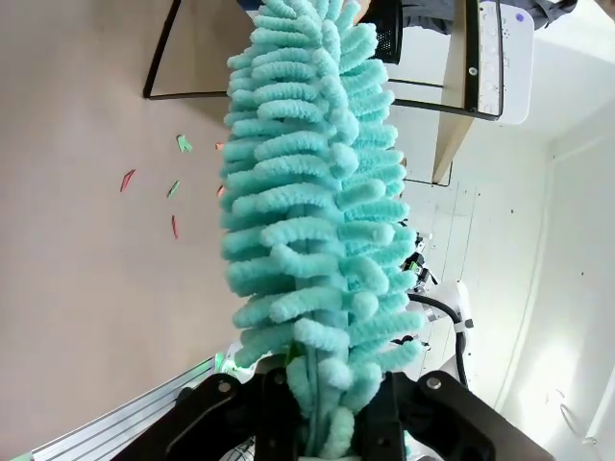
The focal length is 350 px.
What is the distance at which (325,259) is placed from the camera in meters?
0.100

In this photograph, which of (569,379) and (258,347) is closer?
(258,347)

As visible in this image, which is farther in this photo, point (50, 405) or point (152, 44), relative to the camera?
point (152, 44)

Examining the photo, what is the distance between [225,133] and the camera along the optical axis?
0.537 m

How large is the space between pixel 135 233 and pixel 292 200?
0.352 metres

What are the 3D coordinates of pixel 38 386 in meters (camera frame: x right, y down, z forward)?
(-0.277, 0.139, 0.250)

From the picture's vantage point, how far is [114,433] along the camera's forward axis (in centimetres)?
36.1

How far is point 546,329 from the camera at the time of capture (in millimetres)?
3045

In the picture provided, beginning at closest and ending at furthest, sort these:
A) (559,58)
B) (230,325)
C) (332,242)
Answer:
(332,242) < (230,325) < (559,58)

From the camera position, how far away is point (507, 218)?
144.34 inches

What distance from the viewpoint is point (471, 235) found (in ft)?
12.551

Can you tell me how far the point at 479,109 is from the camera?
0.808 ft

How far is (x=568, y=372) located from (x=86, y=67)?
3.502 m

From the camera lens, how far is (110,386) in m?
0.357

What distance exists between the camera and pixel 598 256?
2.292 metres

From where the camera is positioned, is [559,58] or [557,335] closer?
[559,58]

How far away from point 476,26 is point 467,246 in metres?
3.971

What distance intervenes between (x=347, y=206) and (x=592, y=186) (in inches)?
141.63

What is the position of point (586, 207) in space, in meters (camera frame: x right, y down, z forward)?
(2.606, -0.390, 2.592)

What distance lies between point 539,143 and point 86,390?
462.5cm

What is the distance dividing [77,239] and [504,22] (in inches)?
19.75

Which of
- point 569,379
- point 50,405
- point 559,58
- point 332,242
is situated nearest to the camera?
point 332,242

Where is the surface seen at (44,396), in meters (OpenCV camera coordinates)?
(-0.278, 0.152, 0.256)
